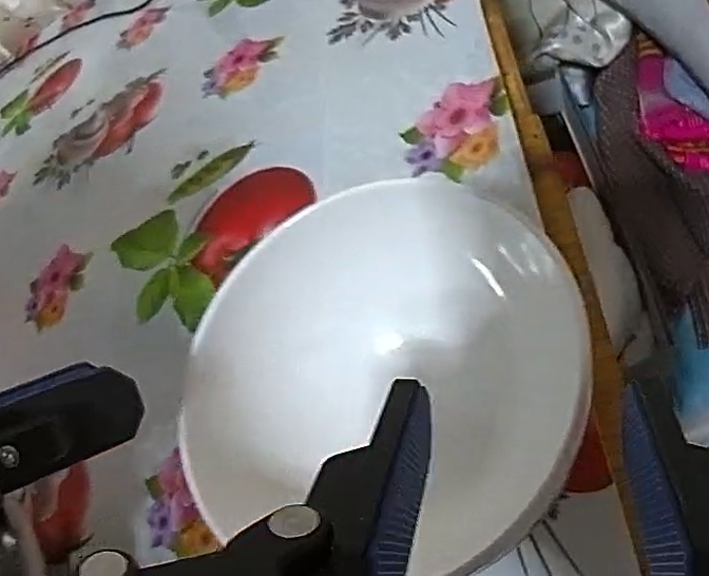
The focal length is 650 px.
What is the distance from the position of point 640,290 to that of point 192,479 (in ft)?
1.46

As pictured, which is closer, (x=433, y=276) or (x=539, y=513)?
(x=539, y=513)

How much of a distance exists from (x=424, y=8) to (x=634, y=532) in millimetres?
277

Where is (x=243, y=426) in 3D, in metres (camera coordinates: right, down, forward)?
(-0.032, 0.039, 0.178)

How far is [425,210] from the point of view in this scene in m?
0.17

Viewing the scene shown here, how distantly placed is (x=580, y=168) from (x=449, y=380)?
46.9 cm

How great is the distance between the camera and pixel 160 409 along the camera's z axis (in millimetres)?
264

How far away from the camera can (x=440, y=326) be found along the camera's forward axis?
0.18m

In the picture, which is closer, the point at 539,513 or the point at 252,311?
the point at 539,513

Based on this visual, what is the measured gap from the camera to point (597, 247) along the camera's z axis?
1.673 feet

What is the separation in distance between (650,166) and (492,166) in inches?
13.13

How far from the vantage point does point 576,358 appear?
0.13 meters

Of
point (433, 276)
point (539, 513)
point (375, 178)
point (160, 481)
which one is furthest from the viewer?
point (375, 178)

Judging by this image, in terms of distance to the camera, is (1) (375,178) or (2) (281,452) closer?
(2) (281,452)

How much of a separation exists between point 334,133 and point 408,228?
138 mm

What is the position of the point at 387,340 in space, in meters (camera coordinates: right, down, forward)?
(0.009, 0.015, 0.186)

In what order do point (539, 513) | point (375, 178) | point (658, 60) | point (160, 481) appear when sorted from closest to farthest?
point (539, 513), point (160, 481), point (375, 178), point (658, 60)

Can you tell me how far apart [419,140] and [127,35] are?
35.2 cm

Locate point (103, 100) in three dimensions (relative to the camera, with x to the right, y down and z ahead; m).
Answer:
(-0.193, -0.131, 0.447)

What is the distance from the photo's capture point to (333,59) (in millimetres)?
335

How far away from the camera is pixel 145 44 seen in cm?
46.6

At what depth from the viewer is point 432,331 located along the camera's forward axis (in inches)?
7.03

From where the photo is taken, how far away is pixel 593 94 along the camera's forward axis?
55.5 cm
